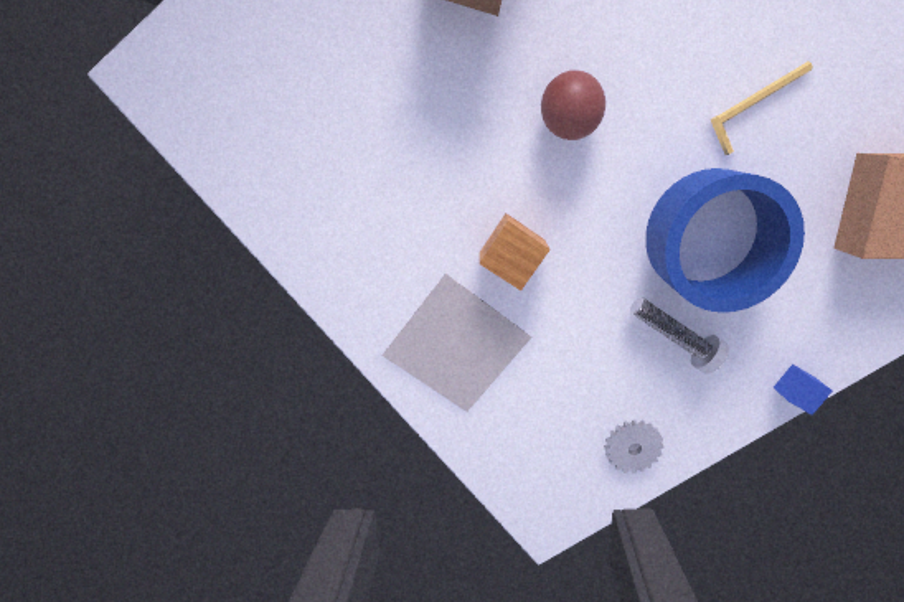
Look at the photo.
Query: Am I, at my fingertips, closer than 200 mm to the block near (513, 251)? Reply YES or NO.
Result: NO
Query: To line the hand up with the hex key near (751, 103), how far left or right, and how far up or down?
Result: 179 mm right and 98 mm up.
Query: How far must the arm move sideways so the gripper is aligned with the surface at (335, 221)?
Result: 118 mm left to line up with the surface at (335, 221).
Query: How far is it from the fingertips to the cube near (802, 390)?
Result: About 393 mm from the cube near (802, 390).
Query: you're the gripper. is the ball less than 200 mm from your fingertips? Reply YES or NO.
Result: NO
Query: Can you confirm the roll of tape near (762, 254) lies to the right of the end effector? Reply YES or NO.
Result: YES
Query: my fingertips and the tile near (456, 343): how far apart?
Result: roughly 310 mm
